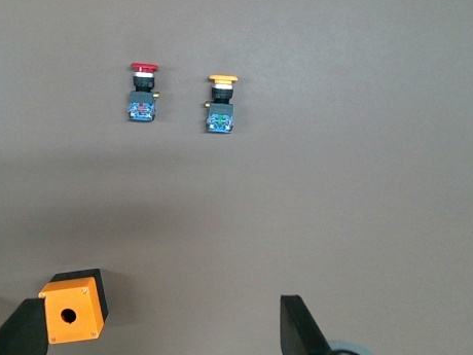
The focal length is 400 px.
Prompt: What about the red cap, within 0.9 m of the jaw tips? True or false?
Response: true

